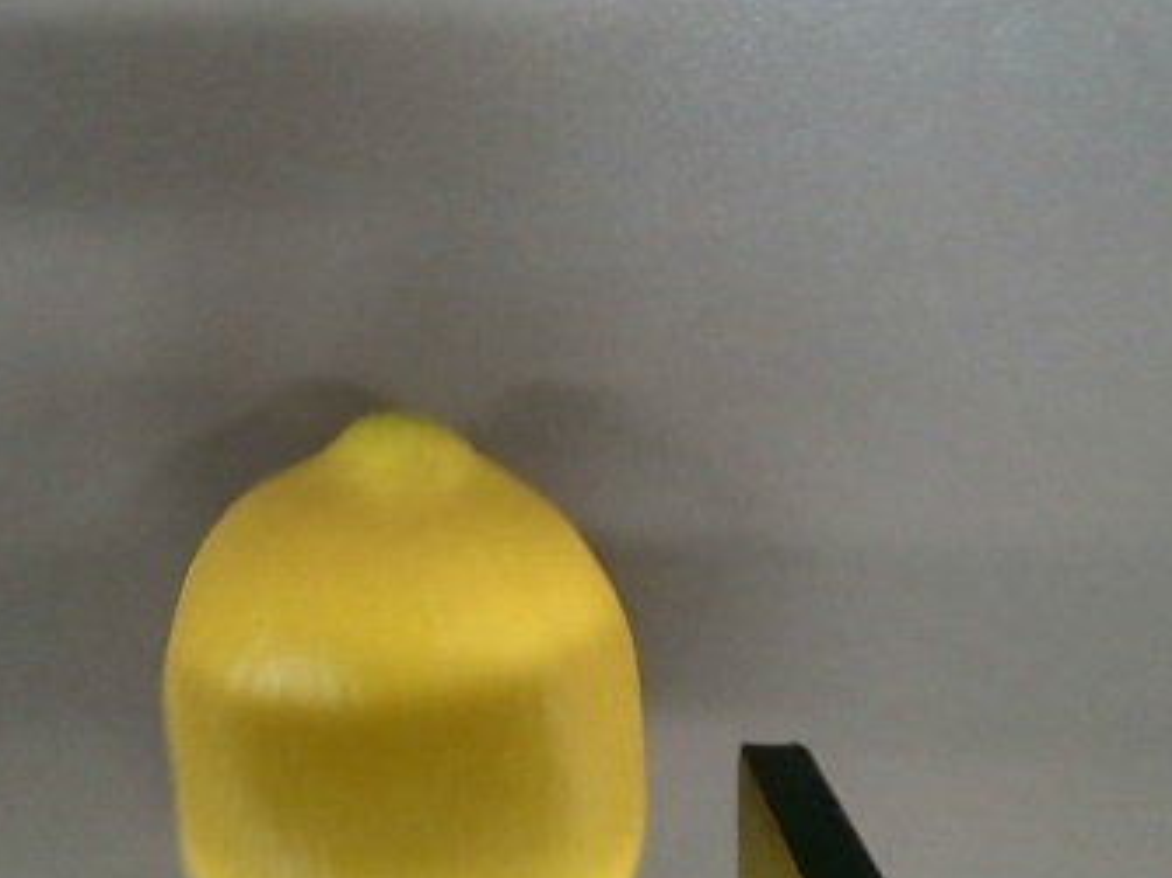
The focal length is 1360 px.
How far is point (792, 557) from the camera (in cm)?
20.6
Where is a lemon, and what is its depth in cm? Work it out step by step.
Location: (400, 666)
Opposite edges: (169, 746), (641, 746)
Size in pixels = 641 - 169 = 472 px
Actual size: about 6.0 cm
Distance from the camera = focal length * actual size / size in pixels = 1360 * 6.0 / 472 = 17.3 cm
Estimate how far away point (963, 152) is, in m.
0.192
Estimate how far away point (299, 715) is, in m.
0.159
